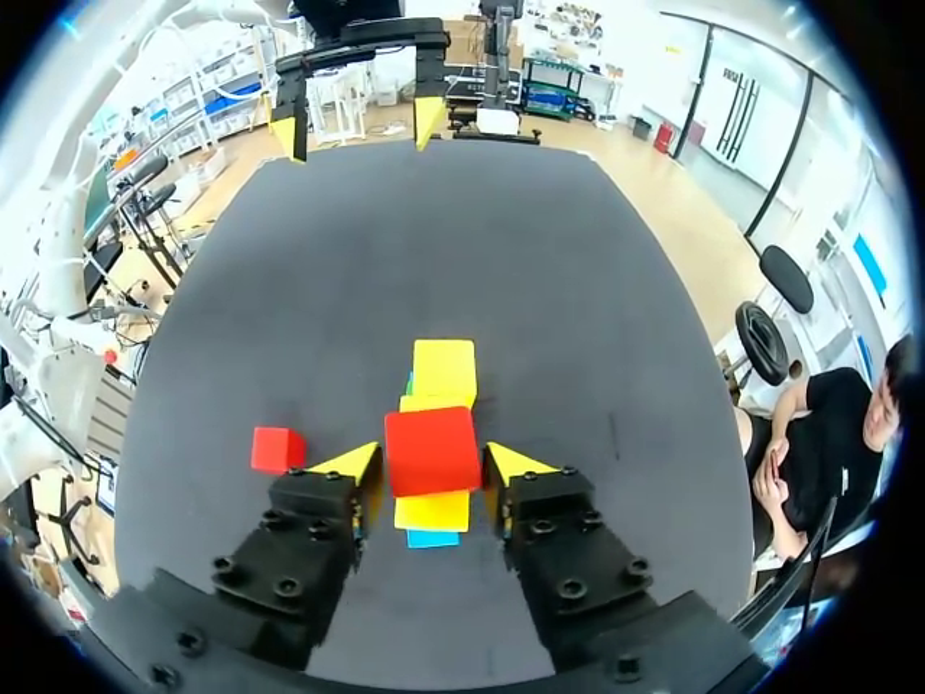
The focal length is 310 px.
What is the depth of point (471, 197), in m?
0.375
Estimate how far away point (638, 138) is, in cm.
282.6
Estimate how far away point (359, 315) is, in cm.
26.9
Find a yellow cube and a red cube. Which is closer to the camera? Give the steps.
Yellow cube: pixel (444, 362), depth ≈ 15.9 cm
Red cube: pixel (431, 448), depth ≈ 10.2 cm
Comparison: 10.2 < 15.9
Answer: red cube
